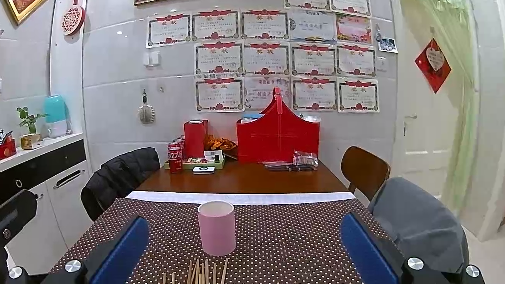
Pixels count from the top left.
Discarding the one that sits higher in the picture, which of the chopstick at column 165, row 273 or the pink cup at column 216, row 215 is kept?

the chopstick

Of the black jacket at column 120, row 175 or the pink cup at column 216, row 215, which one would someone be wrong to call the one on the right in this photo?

the black jacket

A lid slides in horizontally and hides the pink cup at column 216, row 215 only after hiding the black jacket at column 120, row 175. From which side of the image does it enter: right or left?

left

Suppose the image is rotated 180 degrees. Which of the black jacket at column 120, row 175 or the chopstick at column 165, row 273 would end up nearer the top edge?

the chopstick

